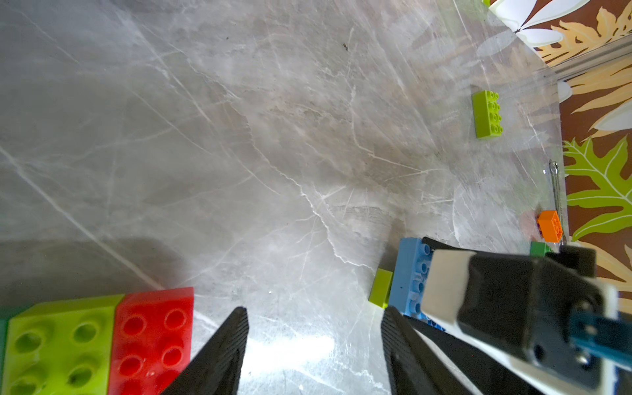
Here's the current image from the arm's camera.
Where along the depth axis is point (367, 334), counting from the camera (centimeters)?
roughly 21.5 centimetres
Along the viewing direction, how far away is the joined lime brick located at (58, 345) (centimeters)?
roughly 8.9 centimetres
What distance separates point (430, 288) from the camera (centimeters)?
roughly 10.0 centimetres
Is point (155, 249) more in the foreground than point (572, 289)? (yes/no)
no
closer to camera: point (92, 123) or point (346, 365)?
point (92, 123)
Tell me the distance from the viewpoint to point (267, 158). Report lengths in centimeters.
roughly 17.9 centimetres
